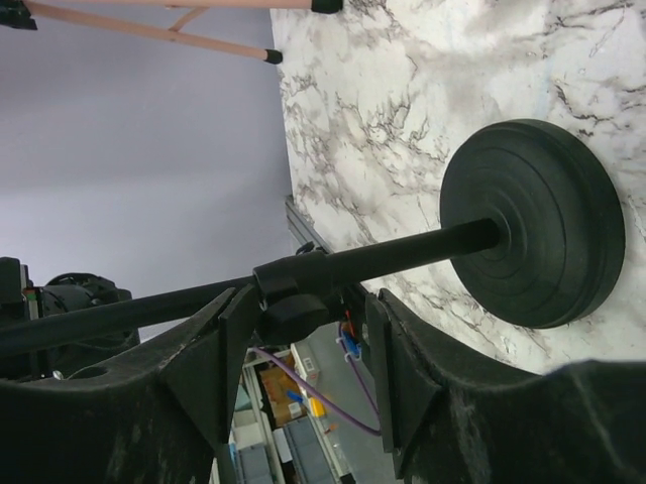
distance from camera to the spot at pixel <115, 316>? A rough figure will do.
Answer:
15 cm
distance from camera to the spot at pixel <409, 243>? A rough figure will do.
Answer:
17 cm
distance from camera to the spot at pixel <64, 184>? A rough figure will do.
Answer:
63 cm
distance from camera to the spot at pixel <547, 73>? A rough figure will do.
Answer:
18 cm
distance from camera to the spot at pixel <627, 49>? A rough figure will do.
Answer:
15 cm
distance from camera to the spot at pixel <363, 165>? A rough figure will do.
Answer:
40 cm
